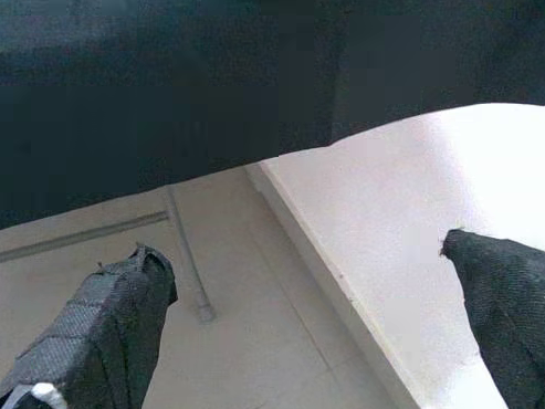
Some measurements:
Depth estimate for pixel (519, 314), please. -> about 2.9 inches
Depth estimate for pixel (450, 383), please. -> about 25.2 inches
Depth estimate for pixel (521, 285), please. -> about 3.0 inches
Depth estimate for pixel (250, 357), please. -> about 31.7 inches
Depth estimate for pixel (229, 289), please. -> about 33.8 inches
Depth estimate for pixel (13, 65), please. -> about 6.1 inches
